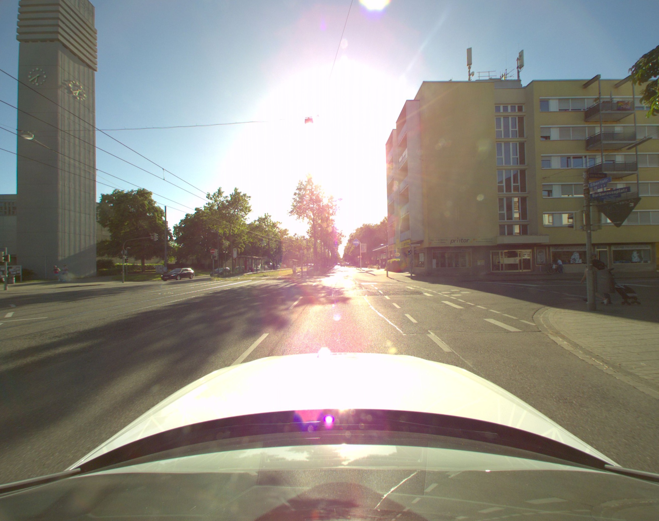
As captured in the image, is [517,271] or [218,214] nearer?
[517,271]

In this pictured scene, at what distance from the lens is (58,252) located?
31.3 metres

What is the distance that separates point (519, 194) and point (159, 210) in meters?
62.3

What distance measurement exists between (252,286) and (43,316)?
9432 millimetres

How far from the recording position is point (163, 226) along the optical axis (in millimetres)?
44182

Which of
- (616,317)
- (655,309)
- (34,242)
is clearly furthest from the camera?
(34,242)

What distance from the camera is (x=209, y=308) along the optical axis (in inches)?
321

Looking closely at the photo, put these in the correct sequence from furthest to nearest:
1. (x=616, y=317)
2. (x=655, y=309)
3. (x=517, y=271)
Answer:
(x=517, y=271) > (x=655, y=309) > (x=616, y=317)

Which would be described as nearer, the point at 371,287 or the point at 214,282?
the point at 371,287

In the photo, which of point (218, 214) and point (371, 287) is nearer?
point (371, 287)

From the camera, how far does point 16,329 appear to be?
229 inches

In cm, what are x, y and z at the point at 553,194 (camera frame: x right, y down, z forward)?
(2300, -667, 2590)

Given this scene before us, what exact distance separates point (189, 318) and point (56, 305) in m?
7.44

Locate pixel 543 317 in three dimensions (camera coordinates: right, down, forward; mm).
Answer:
(5458, 1512, 6435)

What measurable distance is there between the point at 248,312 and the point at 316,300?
2963mm

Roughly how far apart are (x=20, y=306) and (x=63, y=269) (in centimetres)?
2685

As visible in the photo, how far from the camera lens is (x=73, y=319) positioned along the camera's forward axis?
6952 millimetres

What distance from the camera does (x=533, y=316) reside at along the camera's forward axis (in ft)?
21.8

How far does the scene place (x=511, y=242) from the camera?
25.4m

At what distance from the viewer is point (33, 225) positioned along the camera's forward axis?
31.1 meters

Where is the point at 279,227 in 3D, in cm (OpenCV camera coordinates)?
(-1330, -758, 5966)

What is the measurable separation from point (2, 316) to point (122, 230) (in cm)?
4864

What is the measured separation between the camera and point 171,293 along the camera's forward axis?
42.7 ft
